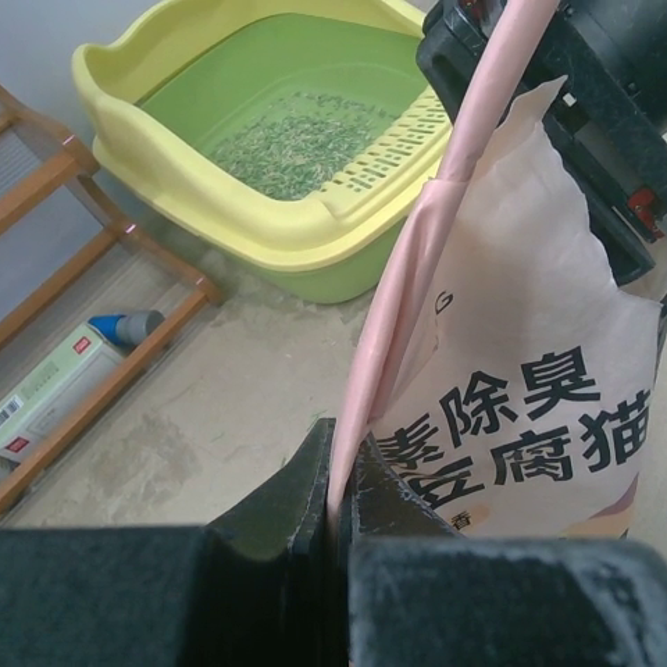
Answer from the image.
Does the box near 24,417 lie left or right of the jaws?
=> left
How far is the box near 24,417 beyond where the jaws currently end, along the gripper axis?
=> 147 mm
